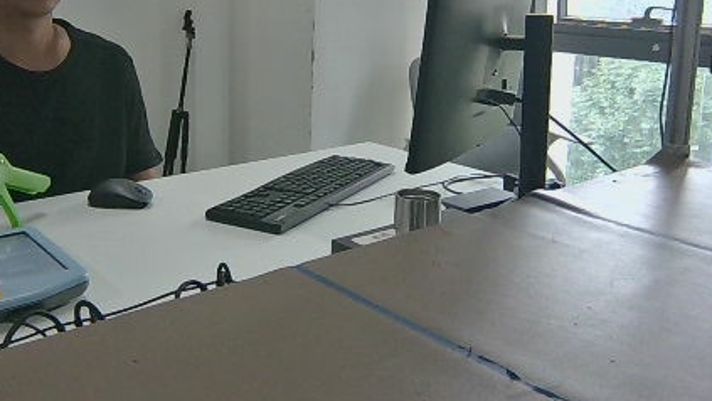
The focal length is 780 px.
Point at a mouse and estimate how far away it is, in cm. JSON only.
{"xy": [116, 192], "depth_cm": 129.3}
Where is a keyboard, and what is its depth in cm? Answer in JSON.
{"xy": [303, 192], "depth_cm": 134.2}
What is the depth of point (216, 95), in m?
2.75
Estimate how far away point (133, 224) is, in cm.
120.4
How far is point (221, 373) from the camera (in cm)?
57.4
